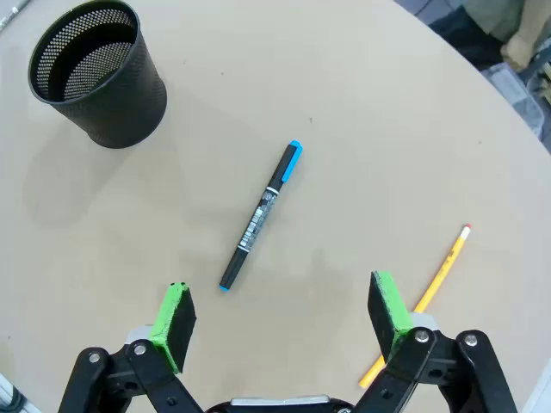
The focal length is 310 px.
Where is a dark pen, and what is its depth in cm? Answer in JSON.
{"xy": [260, 216], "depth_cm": 24.1}
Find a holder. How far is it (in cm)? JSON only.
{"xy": [97, 72], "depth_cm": 21.6}
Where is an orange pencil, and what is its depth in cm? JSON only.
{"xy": [422, 301], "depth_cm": 26.0}
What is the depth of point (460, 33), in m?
0.776
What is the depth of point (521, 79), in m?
1.356
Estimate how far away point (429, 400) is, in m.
0.258
